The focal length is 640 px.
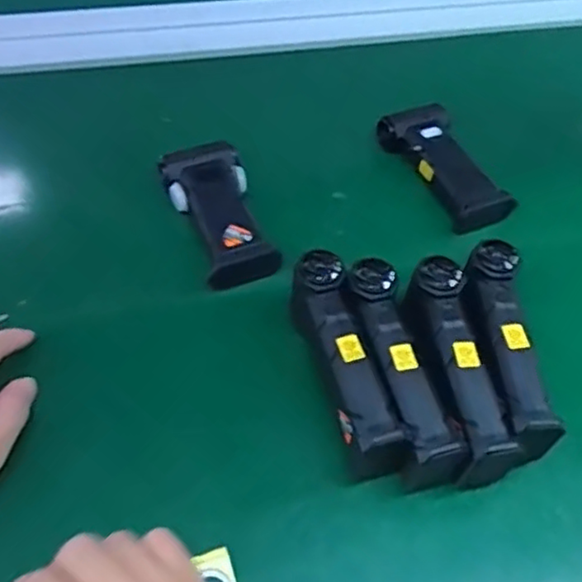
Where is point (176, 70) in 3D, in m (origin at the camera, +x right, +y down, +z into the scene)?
(-0.142, -0.273, 0.780)

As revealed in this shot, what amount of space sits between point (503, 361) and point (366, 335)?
9.6 centimetres

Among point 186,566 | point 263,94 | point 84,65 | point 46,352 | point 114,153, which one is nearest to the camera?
point 186,566

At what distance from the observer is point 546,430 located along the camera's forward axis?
410 millimetres

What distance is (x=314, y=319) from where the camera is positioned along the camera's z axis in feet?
1.476

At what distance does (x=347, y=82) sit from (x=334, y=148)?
0.354ft

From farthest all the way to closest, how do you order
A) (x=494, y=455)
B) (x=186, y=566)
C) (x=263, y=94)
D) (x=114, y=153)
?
1. (x=114, y=153)
2. (x=263, y=94)
3. (x=494, y=455)
4. (x=186, y=566)

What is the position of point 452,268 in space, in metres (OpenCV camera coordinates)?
(0.120, -0.017, 0.470)

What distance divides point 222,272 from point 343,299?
125mm

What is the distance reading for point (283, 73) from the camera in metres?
0.848

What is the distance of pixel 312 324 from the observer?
452 millimetres

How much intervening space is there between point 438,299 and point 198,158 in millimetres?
269

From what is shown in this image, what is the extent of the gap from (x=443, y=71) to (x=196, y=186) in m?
0.610

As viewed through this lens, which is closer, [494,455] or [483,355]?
[494,455]

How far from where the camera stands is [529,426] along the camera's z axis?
1.333 ft

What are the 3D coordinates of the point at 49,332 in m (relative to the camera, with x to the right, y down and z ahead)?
(-0.192, 0.033, 0.511)

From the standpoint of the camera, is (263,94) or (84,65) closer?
(84,65)

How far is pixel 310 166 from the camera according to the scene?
0.988m

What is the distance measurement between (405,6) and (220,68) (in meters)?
0.285

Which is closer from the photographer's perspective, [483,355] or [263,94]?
[483,355]

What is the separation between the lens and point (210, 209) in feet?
1.831

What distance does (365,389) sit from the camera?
420 mm

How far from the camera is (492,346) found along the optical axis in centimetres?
44.5
